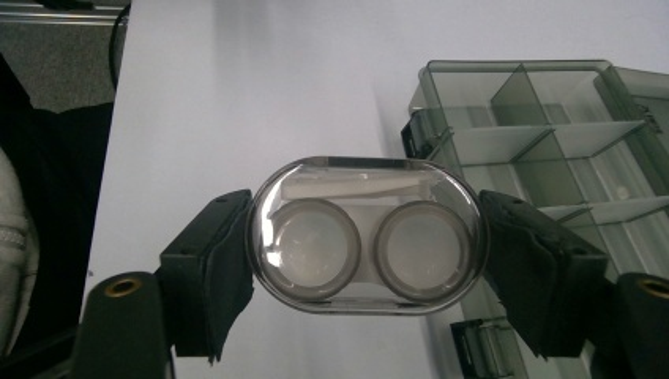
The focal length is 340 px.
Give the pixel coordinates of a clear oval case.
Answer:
[366, 236]

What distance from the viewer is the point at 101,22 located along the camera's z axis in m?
1.006

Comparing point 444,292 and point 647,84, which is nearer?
point 444,292

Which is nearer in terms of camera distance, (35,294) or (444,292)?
(444,292)

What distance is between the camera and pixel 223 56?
237mm

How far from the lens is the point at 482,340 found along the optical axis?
0.153m

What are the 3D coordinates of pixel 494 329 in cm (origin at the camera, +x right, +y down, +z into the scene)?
(7.0, 6.1, 14.9)

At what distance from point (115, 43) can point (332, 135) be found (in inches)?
41.68

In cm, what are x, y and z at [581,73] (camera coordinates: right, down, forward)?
(16.4, -7.7, 22.6)

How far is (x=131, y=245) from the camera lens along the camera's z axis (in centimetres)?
17.8

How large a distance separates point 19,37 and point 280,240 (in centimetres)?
129.9

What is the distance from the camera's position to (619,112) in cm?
21.9

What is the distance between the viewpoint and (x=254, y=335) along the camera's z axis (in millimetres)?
168

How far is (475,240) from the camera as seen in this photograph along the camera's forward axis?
0.258 feet

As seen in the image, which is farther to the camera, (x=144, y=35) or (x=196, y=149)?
(x=144, y=35)

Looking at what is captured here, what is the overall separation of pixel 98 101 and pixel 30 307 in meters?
0.872

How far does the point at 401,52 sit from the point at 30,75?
42.90 inches

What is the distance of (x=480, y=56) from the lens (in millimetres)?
271
